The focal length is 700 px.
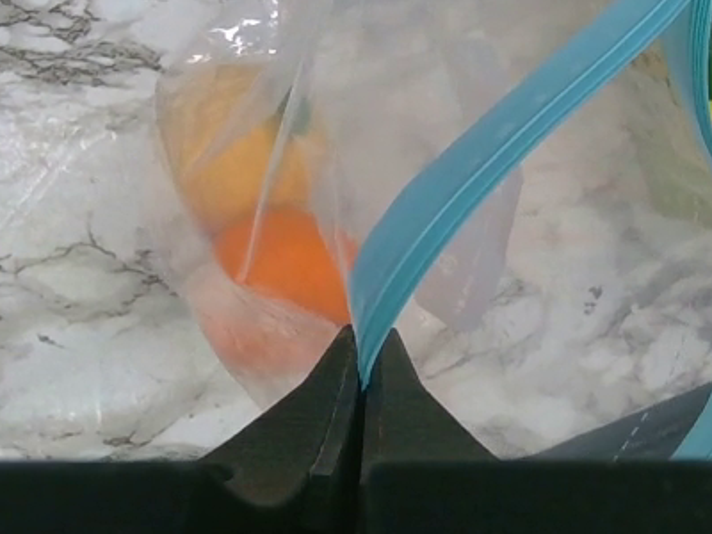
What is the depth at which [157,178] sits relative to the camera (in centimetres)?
38.3

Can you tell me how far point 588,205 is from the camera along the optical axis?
447 mm

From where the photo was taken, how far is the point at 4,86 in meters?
0.360

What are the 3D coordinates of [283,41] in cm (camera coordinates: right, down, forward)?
(-4.0, -12.7, 39.2)

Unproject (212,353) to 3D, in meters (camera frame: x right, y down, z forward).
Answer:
(-0.080, 0.048, 0.401)

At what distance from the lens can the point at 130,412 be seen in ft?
1.298

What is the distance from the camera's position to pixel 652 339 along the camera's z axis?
472mm

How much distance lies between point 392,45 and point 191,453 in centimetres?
26.3

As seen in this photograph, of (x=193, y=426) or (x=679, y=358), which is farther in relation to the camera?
(x=679, y=358)

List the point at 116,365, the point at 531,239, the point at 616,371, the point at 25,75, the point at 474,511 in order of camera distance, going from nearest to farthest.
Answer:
the point at 474,511
the point at 25,75
the point at 116,365
the point at 531,239
the point at 616,371

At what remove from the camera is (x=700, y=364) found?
0.485 m

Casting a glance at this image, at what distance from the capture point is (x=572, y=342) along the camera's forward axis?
457 mm

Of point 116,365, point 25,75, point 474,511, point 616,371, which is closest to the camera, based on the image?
point 474,511

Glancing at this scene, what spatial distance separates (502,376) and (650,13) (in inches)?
13.78

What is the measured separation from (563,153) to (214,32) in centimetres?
22.4

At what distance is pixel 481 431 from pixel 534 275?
0.351 ft

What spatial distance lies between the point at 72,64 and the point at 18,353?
15.3 centimetres

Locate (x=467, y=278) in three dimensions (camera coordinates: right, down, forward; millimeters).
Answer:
(70, 7, 433)

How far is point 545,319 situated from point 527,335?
16 millimetres

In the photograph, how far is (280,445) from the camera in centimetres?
8.4

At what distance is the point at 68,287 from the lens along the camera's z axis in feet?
1.245

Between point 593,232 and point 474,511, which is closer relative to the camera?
point 474,511

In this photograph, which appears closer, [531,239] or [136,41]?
[136,41]
